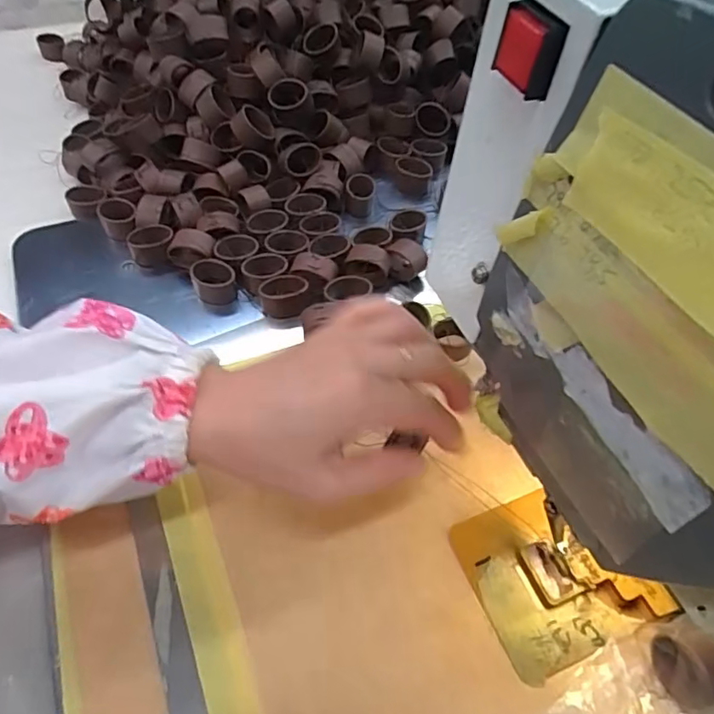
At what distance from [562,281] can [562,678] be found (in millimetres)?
209

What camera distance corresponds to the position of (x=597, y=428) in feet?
0.511

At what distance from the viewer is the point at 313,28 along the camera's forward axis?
465 mm

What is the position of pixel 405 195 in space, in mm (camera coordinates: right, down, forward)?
(41, -137, 460)

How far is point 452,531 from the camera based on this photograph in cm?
30.0

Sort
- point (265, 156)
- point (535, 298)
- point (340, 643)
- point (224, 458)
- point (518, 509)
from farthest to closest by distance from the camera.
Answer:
point (265, 156), point (518, 509), point (340, 643), point (224, 458), point (535, 298)

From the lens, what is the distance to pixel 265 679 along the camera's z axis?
0.256m

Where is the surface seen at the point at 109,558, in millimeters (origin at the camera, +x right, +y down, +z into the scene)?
(-126, 102, 281)

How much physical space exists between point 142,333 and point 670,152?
0.694 feet

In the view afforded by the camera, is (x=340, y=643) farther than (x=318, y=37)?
No

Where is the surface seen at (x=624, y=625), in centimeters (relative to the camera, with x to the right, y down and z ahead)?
(13.2, 13.3, 27.8)

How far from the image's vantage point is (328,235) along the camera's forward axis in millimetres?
402

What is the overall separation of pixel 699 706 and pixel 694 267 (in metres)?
0.237

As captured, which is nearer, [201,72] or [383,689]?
[383,689]

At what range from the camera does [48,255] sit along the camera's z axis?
415mm

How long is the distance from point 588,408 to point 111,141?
424mm

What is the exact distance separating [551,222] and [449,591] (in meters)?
0.207

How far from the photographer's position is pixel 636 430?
0.467 ft

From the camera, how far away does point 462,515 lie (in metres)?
0.306

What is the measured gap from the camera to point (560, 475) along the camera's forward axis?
0.182 metres

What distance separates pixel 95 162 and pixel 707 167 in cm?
44.7

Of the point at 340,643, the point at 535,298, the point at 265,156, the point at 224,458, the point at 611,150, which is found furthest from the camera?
the point at 265,156

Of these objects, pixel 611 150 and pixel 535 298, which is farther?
pixel 535 298
